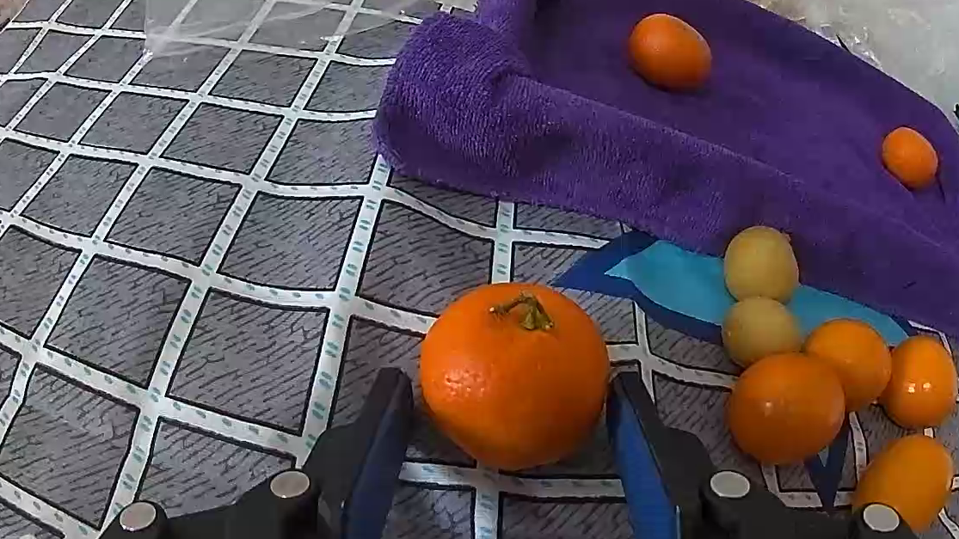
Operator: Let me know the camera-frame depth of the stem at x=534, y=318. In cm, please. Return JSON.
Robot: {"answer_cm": 10.7}
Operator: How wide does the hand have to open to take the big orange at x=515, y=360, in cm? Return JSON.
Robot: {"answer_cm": 3.9}
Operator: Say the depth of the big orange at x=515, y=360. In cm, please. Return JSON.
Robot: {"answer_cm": 10.1}
